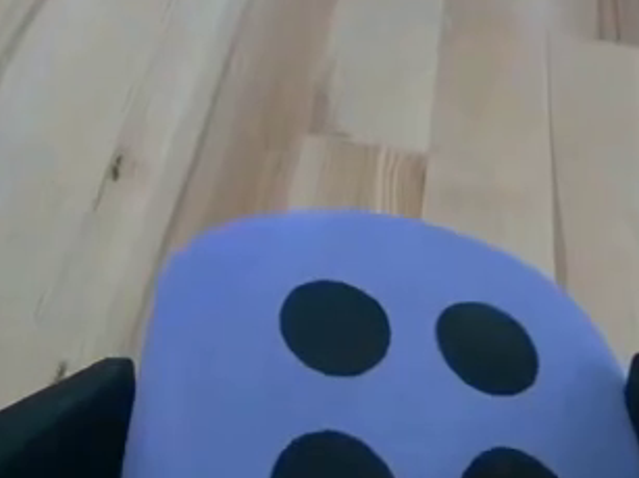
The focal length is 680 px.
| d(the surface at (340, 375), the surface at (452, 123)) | 16.8 cm |
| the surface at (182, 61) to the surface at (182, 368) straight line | 18.5 cm |
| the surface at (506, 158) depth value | 24.0 cm |
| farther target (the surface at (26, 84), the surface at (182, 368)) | The surface at (26, 84) |
